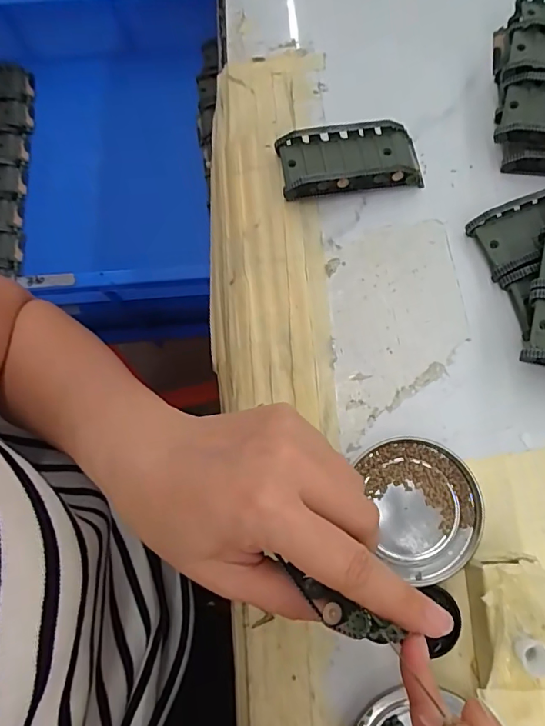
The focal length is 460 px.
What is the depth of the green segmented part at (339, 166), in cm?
32.1
